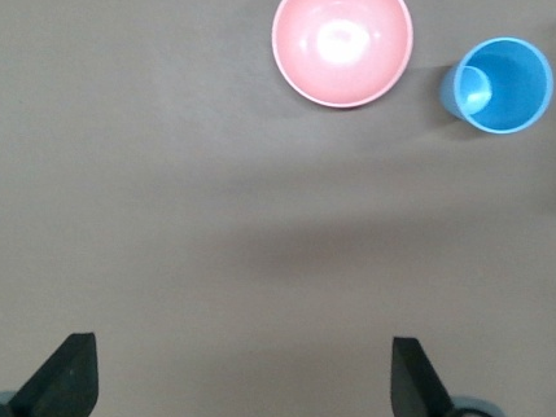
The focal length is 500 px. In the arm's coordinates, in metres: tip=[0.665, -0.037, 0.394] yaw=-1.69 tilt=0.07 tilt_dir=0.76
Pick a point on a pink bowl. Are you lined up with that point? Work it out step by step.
Pink bowl: pixel (344, 34)
Where the gripper would land: (288, 192)
Offset right in the image ≈ 0.061 m
Offset up in the image ≈ 0.170 m
Image right, in the arm's axes = (cos(yaw), sin(yaw)) = (cos(-1.69), sin(-1.69)) = (-0.119, -0.993)
Image up, in the arm's axes = (-sin(yaw), cos(yaw)) = (0.993, -0.119)
Move = offset right × image right + offset up × image up = 0.061 × (-0.119, -0.993) + 0.170 × (0.993, -0.119) = (0.162, -0.081) m
Goal = tip + move = (0.665, -0.037) + (0.162, -0.081) = (0.827, -0.118) m
Distance to move = √(0.162² + (-0.081)²) = 0.181 m
Lined up (within 0.02 m)? 0.181 ≥ 0.02, so no
